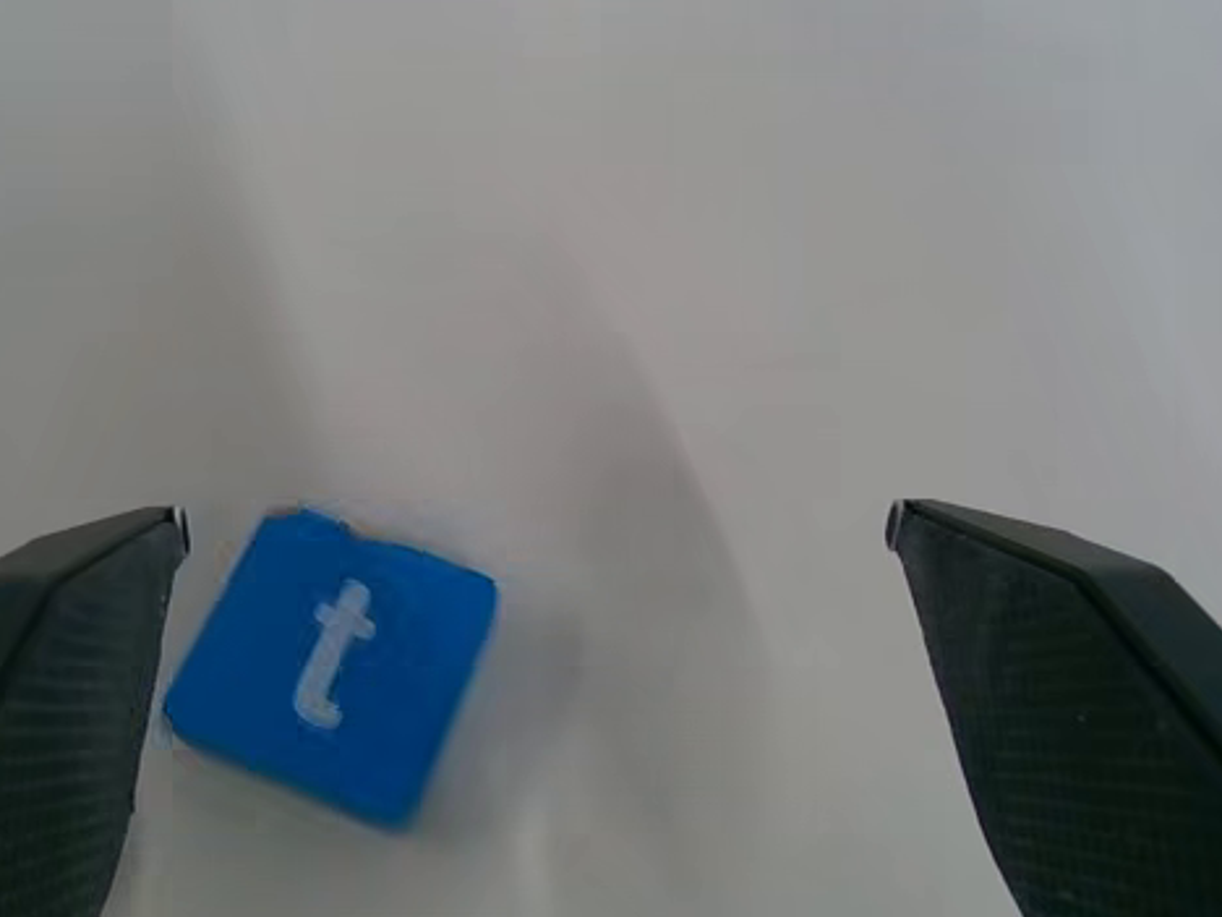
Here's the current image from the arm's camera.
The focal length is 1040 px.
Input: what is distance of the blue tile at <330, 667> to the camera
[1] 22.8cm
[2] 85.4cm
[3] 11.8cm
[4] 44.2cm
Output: 3
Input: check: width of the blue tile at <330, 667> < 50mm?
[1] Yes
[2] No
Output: 1
